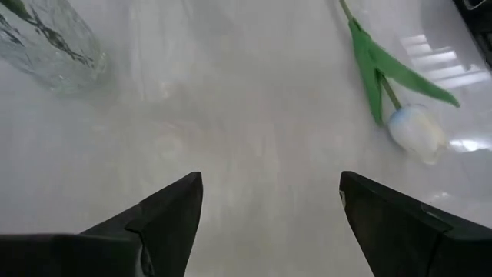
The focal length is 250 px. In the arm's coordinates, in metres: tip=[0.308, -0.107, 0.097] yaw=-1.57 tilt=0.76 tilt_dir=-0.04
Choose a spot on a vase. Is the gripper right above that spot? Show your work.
Vase: pixel (50, 47)
Going straight down, the gripper lands at: (255, 215)
Offset right in the image ≈ -0.160 m
Offset up in the image ≈ 0.114 m
Image right, in the arm's axes = (cos(yaw), sin(yaw)) = (cos(-1.57), sin(-1.57)) = (0.001, -1.000)
Image up, in the arm's axes = (-sin(yaw), cos(yaw)) = (1.000, 0.001)
Move = offset right × image right + offset up × image up = -0.160 × (0.001, -1.000) + 0.114 × (1.000, 0.001) = (0.114, 0.160) m
Target = tip + move = (0.308, -0.107) + (0.114, 0.160) = (0.422, 0.053) m
Distance to move = √(0.114² + 0.160²) = 0.196 m
Lined up (within 0.02 m)? 0.196 ≥ 0.02, so no
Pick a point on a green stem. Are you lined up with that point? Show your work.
Green stem: pixel (383, 80)
Going straight down, the gripper lands at: (255, 215)
Offset right in the image ≈ 0.122 m
Offset up in the image ≈ 0.122 m
Image right, in the arm's axes = (cos(yaw), sin(yaw)) = (cos(-1.57), sin(-1.57)) = (0.001, -1.000)
Image up, in the arm's axes = (-sin(yaw), cos(yaw)) = (1.000, 0.001)
Move = offset right × image right + offset up × image up = 0.122 × (0.001, -1.000) + 0.122 × (1.000, 0.001) = (0.122, -0.122) m
Target = tip + move = (0.308, -0.107) + (0.122, -0.122) = (0.430, -0.229) m
Distance to move = √(0.122² + (-0.122)²) = 0.173 m
Lined up (within 0.02 m)? 0.173 ≥ 0.02, so no
